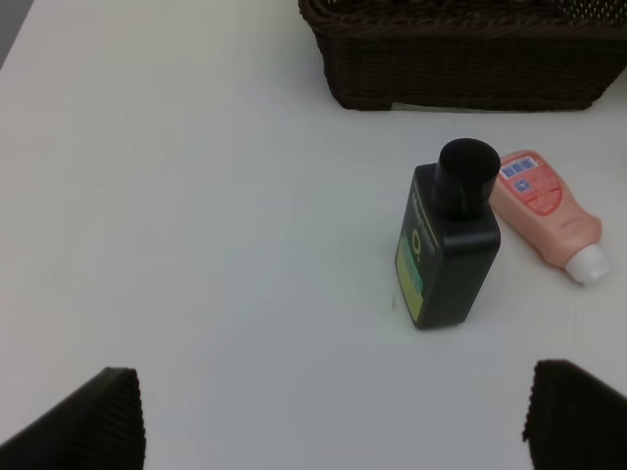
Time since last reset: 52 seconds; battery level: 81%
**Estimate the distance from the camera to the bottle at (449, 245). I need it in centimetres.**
~32.9 centimeters.

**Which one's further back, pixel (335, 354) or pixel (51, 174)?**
Pixel (51, 174).

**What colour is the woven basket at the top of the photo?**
Dark brown.

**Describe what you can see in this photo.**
A black bottle with a thick round cap and a pink bottle with a pale cap are on a plain, light-coloured surface. A dark woven basket sits at the top of the view. Two dark gripper fingers show at the lower left and right edges.

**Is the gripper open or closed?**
It's open.

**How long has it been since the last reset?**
52 seconds.

